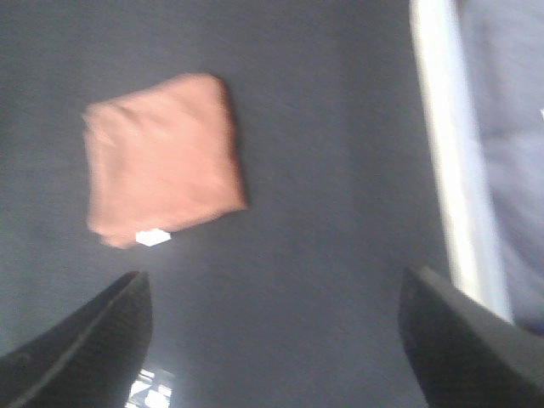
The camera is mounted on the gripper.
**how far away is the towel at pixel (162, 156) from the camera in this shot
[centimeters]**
46.7 cm, roughly.

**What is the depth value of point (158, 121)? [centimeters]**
About 47.6 cm from the camera.

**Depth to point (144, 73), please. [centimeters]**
I'd estimate 50.9 cm.

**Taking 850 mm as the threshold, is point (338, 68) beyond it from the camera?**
No.

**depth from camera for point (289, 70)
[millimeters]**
About 466 mm.

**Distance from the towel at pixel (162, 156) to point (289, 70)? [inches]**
Looks like 6.6 in.

